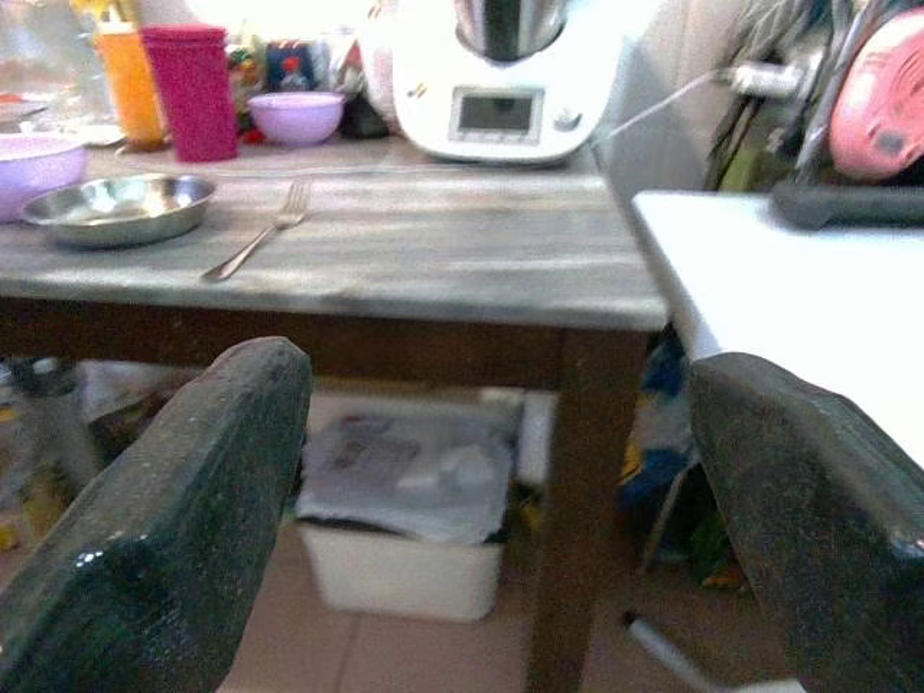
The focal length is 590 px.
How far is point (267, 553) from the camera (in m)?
0.081
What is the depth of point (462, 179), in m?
0.703
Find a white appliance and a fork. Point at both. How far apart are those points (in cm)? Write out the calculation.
White appliance: pixel (469, 107), depth ≈ 74.5 cm
Fork: pixel (293, 212), depth ≈ 56.8 cm
Gap across the image ≈ 24.4 cm
Depth gap = 74.5 - 56.8 = 17.7 cm
Straight-line distance = √(gap across the image² + depth gap²) = √(24.4² + 17.7²) = 30.1 cm
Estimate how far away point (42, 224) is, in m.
0.473
